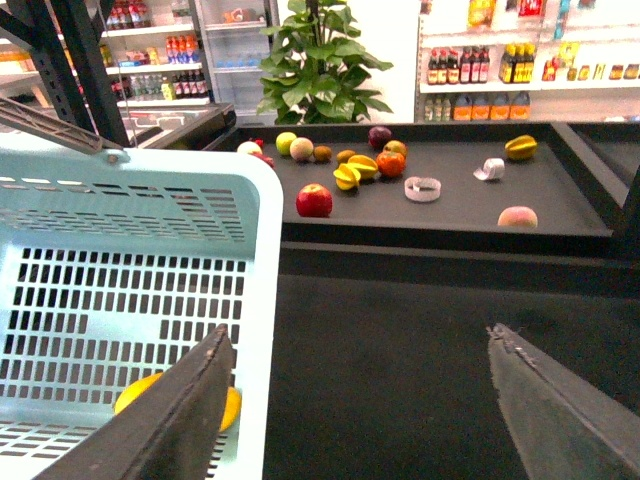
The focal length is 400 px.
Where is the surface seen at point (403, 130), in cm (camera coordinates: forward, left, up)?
(148.6, -30.9, 42.8)

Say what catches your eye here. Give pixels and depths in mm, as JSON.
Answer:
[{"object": "red apple", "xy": [313, 200], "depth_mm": 1042}, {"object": "peach", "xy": [517, 216], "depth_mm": 892}, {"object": "orange-red fruit", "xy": [391, 164], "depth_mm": 1239}, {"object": "yellow starfruit", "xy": [521, 147], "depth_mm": 1252}]

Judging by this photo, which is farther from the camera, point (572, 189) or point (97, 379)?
point (572, 189)

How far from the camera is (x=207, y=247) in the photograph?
47.7 cm

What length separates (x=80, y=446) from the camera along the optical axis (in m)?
0.06

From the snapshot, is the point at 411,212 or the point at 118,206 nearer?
the point at 118,206

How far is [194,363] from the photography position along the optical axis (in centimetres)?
8.2

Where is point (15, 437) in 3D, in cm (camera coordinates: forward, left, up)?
(41.1, 31.8, -20.1)

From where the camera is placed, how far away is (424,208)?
1.06 meters

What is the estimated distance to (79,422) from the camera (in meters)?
0.44

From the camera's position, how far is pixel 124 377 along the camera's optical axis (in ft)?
1.53

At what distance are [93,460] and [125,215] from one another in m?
0.39

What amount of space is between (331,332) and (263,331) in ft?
1.45

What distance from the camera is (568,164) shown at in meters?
1.16

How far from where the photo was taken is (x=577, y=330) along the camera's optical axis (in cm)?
65.3

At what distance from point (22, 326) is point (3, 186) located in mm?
221

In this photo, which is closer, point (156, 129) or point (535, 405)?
point (535, 405)

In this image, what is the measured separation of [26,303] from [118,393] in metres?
0.17
